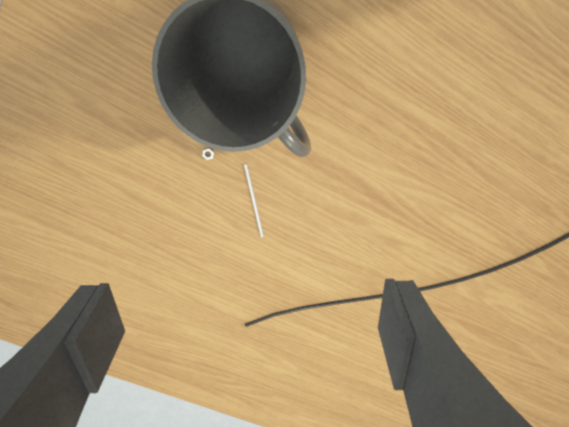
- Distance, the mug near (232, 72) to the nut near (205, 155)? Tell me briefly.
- Straight line: 8.0 centimeters.
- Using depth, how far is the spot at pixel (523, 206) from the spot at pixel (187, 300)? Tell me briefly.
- My estimate is 38.5 centimeters.
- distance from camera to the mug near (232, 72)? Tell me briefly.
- 32.7 centimeters, roughly.
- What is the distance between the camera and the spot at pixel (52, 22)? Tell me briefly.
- Estimated at 31.0 centimeters.
